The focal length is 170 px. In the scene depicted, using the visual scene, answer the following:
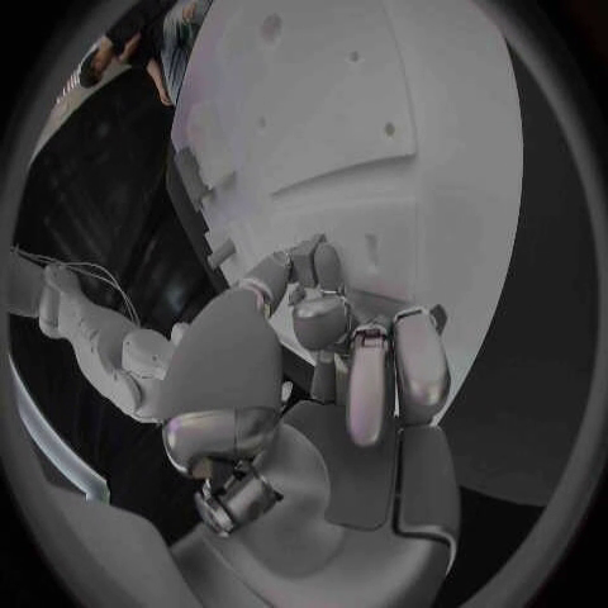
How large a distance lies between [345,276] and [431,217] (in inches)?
2.66

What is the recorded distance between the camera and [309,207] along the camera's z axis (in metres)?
0.116

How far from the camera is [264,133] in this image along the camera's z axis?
9.8cm

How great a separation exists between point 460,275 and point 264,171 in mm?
144

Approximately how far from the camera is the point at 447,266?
74 millimetres

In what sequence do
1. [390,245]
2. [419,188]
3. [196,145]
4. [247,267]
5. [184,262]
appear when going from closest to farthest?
[419,188]
[390,245]
[196,145]
[247,267]
[184,262]

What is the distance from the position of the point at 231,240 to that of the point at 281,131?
144 mm

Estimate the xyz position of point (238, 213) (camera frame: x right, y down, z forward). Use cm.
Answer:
(-7.8, -8.6, 18.1)

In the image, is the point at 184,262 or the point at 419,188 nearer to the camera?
the point at 419,188

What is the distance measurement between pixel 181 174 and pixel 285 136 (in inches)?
6.59

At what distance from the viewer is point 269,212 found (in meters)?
0.148

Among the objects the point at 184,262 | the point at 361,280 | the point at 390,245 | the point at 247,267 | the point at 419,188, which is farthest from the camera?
the point at 184,262

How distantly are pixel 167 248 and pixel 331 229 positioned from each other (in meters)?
0.785

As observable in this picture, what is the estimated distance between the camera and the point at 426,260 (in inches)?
3.23

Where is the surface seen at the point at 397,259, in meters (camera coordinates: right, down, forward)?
(0.052, -0.021, 0.090)

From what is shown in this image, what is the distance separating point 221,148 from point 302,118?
0.101 m

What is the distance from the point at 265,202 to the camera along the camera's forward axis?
14.4 cm

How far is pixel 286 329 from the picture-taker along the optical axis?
0.869ft

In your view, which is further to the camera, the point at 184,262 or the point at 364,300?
the point at 184,262

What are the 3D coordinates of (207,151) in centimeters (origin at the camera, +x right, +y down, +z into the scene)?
(-9.8, -12.2, 12.9)

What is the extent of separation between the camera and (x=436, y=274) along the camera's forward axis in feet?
0.267

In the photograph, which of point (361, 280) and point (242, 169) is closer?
point (361, 280)

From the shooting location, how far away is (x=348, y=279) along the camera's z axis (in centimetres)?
12.3
